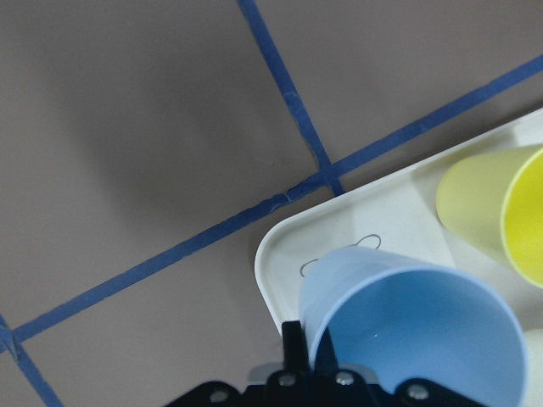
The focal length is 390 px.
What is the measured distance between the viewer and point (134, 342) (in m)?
0.26

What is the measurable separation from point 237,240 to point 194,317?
5.9 centimetres

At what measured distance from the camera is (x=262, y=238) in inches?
10.22

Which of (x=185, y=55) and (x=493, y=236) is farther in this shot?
(x=185, y=55)

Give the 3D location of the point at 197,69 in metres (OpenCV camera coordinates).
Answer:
(-0.047, -0.084, 0.242)

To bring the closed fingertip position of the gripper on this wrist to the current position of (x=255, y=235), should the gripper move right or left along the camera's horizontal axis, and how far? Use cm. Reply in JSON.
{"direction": "left", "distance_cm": 2.4}

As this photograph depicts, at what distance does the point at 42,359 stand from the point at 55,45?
0.20 meters

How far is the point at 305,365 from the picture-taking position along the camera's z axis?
0.13 meters

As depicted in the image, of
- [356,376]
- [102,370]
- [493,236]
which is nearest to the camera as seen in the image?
[356,376]

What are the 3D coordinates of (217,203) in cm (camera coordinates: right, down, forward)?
(-3.6, -0.1, 25.4)

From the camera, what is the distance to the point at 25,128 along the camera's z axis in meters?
0.23

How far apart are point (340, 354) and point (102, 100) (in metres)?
0.20

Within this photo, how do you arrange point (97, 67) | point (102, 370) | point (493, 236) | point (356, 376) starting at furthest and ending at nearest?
point (102, 370) → point (97, 67) → point (493, 236) → point (356, 376)

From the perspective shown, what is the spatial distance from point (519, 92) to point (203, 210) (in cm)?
22.8

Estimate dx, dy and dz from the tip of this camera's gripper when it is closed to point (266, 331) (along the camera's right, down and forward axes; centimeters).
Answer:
(-1.7, 2.8, 10.8)

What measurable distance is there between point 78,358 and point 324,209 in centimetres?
18.8

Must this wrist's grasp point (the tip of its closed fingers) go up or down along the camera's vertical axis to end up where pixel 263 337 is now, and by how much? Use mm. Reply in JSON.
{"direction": "down", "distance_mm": 33}

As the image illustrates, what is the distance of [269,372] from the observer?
0.12 metres

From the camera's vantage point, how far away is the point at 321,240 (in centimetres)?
26.1

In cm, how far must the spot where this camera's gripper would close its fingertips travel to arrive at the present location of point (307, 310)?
1.6

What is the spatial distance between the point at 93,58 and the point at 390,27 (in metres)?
0.18

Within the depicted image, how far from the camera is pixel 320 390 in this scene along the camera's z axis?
0.361 feet

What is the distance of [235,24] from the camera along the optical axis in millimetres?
241

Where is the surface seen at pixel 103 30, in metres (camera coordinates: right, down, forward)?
(-0.101, -0.103, 0.232)

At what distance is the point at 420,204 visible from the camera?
26.6 cm

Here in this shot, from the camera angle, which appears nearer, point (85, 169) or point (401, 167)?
point (85, 169)
